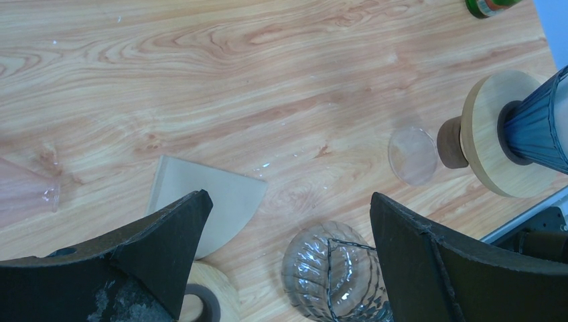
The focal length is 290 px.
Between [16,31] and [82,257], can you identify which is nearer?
[82,257]

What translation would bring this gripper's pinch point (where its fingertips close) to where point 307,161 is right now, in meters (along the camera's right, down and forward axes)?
(0.023, -0.020, 0.203)

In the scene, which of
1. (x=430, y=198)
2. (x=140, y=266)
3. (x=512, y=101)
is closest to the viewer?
(x=140, y=266)

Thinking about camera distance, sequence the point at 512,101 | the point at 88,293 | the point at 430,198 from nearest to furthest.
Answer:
1. the point at 88,293
2. the point at 512,101
3. the point at 430,198

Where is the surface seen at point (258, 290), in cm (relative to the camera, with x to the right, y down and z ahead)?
(-3.4, 13.9, 31.8)

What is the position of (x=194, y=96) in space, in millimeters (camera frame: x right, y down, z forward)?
(-105, -74, 319)

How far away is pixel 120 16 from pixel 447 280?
0.367 m

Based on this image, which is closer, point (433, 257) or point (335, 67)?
point (433, 257)

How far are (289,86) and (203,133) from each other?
4.68 inches

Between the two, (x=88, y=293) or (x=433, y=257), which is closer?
(x=88, y=293)

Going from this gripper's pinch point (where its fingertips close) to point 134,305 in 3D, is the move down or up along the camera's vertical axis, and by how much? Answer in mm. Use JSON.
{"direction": "down", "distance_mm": 23}

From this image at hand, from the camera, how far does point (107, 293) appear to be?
68 mm

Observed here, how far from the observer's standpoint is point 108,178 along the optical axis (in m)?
0.284

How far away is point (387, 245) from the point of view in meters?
0.123

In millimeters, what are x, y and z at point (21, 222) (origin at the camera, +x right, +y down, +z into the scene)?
(-241, 53, 258)

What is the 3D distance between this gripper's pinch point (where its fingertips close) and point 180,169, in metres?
0.193

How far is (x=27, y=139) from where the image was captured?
26.7 centimetres

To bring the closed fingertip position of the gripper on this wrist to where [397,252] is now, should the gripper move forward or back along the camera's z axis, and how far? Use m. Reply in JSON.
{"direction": "back", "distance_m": 0.037}

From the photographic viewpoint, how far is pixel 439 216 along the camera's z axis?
407 mm

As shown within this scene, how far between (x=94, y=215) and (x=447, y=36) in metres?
0.530

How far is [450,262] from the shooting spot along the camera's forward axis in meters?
0.077

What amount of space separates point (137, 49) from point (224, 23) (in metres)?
0.101

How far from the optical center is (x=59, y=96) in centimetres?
27.9

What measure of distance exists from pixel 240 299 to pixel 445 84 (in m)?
0.414

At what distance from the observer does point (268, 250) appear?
0.326 metres

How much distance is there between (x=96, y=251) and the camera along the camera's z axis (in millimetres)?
72

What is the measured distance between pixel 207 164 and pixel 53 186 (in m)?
0.141
